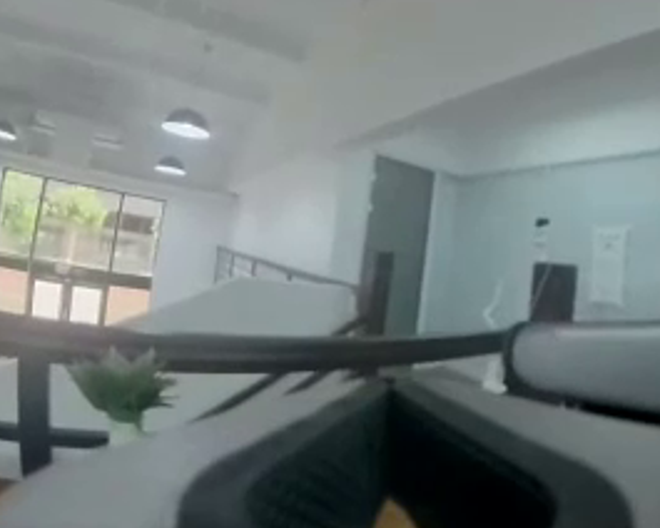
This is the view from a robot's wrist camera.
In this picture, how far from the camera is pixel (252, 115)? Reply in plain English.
621cm, roughly.

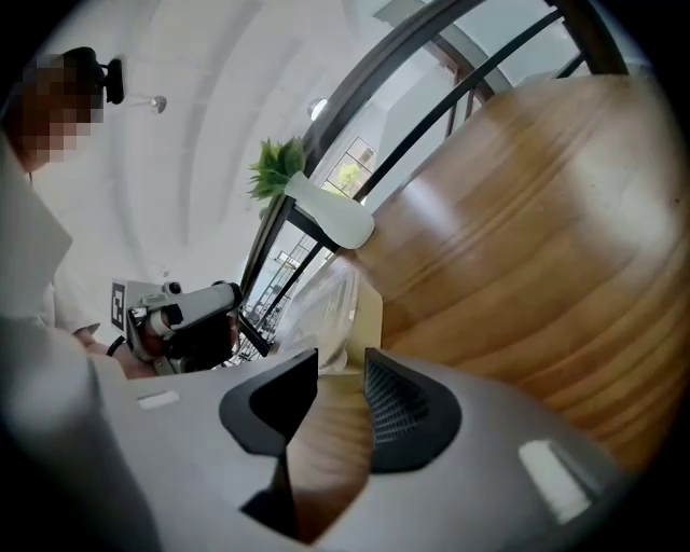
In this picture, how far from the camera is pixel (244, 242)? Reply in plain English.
519cm, roughly.

